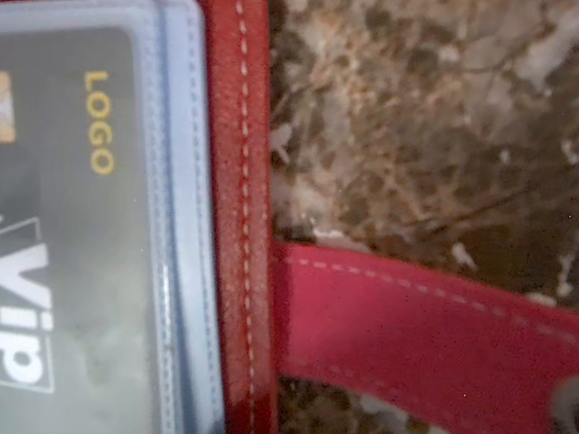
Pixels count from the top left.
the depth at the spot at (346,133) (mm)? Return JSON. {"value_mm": 87}
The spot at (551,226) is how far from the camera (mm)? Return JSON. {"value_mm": 85}
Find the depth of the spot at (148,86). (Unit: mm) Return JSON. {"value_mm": 78}
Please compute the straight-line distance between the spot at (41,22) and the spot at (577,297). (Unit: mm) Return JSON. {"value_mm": 91}
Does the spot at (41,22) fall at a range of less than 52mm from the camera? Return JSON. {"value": false}
